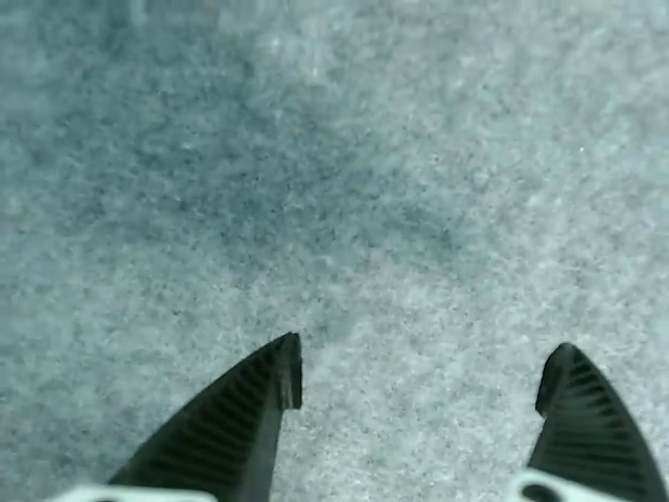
Q1. What distance is the point at 367,159 from the camera at in centimetres?
A1. 14.2

Q2. Is the gap between the camera and the point at 520,172 smaller than 6 centimeters?
A2. nope

Q3. Could you estimate how far the point at 404,289 is from the camera in centimetres?
A3. 15.1

Q4. I want to know how far the point at 367,159 is from the point at 96,240. Report lengths in centimetres.
A4. 8.5

